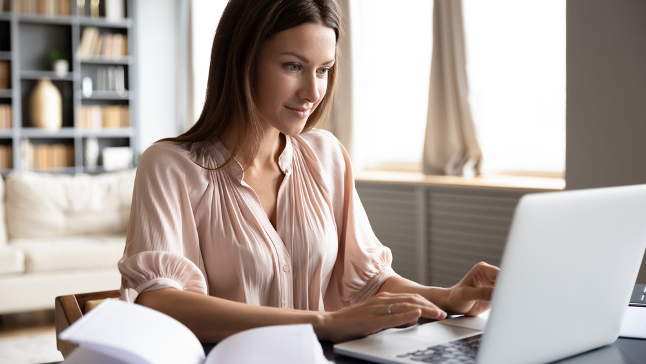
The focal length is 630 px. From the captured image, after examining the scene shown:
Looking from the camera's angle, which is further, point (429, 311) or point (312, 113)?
point (312, 113)

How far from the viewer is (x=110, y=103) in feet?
21.4

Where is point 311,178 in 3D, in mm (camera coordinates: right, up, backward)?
(-26, 7, -1438)

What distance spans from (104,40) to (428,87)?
3711mm

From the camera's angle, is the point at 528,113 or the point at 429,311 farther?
the point at 528,113

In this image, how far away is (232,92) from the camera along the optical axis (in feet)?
4.14

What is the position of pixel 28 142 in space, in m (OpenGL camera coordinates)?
(-2.82, 0.38, -6.04)

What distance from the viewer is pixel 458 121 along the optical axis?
3.65 meters

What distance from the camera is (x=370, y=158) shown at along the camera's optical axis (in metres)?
4.60

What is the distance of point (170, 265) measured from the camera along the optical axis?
1.10 metres

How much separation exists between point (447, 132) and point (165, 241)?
2801 mm

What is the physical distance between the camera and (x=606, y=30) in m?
2.53

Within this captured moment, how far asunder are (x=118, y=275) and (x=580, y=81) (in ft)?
8.89

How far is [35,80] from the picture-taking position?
19.9 feet

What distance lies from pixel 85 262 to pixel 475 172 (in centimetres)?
233

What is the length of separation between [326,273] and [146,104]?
556cm

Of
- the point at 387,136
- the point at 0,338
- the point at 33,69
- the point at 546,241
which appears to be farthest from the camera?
the point at 33,69

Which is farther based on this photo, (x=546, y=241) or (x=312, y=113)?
(x=312, y=113)

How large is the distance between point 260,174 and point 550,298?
773mm

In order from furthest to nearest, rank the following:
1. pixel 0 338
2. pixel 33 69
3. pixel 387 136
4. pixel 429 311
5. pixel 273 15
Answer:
pixel 33 69 > pixel 387 136 > pixel 0 338 > pixel 273 15 > pixel 429 311

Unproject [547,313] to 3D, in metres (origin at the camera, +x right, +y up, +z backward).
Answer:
(0.27, -0.16, -0.75)

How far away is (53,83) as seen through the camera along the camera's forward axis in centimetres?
615

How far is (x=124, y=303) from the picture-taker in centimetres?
72
